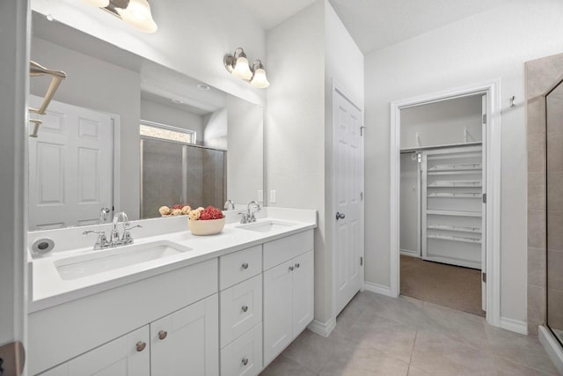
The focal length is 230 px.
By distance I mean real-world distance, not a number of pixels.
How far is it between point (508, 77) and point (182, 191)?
278 centimetres

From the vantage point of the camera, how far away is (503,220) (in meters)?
1.93

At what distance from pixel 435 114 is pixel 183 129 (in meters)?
3.75

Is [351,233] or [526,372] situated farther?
[351,233]

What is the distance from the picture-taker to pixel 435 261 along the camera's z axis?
3.58 m

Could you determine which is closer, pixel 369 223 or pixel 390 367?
pixel 390 367

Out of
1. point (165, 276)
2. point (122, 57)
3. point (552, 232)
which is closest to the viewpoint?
point (165, 276)

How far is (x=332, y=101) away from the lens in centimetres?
193

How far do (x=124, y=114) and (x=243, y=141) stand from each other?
3.13ft

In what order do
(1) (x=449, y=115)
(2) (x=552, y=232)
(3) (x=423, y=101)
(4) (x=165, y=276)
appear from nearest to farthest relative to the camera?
(4) (x=165, y=276) < (2) (x=552, y=232) < (3) (x=423, y=101) < (1) (x=449, y=115)

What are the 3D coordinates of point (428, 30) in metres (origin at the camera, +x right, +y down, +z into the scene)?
(1.45, -1.55, 2.26)

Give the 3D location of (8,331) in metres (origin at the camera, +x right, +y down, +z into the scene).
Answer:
(-0.43, 0.23, 0.36)

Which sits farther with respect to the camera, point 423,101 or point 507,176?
point 423,101

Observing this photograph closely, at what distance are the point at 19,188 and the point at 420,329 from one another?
2497mm

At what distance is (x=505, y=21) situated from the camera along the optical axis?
193 centimetres

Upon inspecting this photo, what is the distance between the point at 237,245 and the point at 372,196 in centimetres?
191

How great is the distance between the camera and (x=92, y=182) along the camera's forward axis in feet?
3.92

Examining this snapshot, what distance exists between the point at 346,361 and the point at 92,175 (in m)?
1.93

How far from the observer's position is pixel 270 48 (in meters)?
2.22

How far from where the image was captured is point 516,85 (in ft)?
6.18

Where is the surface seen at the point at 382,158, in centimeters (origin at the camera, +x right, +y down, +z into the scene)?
(112, -33, 254)

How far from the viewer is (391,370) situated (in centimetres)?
149

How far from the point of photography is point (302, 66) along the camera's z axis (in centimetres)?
198
